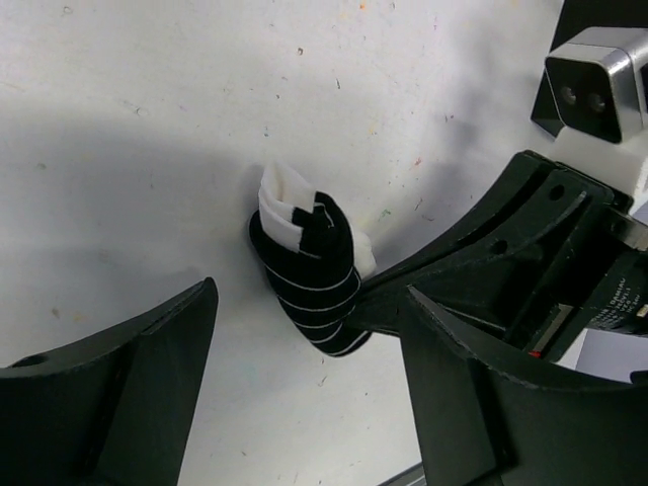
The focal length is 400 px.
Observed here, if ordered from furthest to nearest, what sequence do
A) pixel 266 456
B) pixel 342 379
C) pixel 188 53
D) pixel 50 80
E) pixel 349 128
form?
pixel 342 379, pixel 266 456, pixel 349 128, pixel 188 53, pixel 50 80

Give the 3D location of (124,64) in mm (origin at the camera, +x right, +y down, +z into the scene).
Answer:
(-68, -62, 134)

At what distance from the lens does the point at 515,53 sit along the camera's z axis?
284 millimetres

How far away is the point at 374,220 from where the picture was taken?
233 millimetres

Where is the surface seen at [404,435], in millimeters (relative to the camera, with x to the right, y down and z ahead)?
(67, 155, 320)

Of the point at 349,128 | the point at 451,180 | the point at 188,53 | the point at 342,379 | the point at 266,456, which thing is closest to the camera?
the point at 188,53

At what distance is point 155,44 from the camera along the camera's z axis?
5.45 inches

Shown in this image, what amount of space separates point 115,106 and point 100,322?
8.0 cm

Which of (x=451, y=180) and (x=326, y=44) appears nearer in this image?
(x=326, y=44)

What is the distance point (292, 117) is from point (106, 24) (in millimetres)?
79

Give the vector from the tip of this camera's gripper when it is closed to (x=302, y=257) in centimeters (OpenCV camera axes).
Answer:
(-0.2, -1.3, 1.3)

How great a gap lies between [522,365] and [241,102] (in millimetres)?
140

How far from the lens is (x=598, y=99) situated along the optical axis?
0.559 ft

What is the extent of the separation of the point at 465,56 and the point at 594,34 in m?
0.086

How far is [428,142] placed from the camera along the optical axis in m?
0.247

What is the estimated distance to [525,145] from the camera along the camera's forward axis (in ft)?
1.071

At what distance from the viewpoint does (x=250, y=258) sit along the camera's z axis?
18.6 centimetres

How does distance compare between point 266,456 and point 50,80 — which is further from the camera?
point 266,456

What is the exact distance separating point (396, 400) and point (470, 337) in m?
0.227

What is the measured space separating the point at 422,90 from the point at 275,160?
4.27 inches

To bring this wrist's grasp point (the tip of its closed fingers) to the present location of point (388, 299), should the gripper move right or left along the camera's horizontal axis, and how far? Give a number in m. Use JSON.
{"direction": "right", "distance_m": 0.038}

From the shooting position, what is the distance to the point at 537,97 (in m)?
0.317

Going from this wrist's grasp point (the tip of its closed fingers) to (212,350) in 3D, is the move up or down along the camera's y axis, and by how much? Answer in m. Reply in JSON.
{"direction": "down", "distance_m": 0.031}

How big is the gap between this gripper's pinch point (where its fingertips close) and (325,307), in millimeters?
31

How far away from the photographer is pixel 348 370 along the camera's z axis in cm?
25.3

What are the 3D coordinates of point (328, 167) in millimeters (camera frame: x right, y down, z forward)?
(3, -40, 202)

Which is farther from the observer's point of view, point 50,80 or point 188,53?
point 188,53
